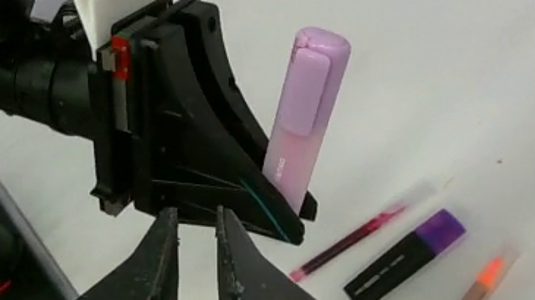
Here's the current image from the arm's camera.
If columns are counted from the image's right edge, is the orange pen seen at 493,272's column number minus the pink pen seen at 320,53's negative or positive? negative
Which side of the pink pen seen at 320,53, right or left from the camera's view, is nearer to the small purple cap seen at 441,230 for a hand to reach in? right
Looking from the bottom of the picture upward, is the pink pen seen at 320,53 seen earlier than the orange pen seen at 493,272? no
